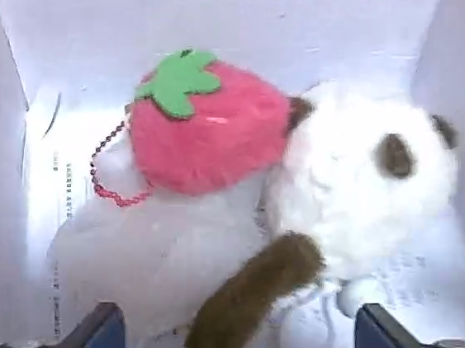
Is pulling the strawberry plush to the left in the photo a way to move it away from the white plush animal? yes
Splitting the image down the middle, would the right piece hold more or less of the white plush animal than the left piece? more
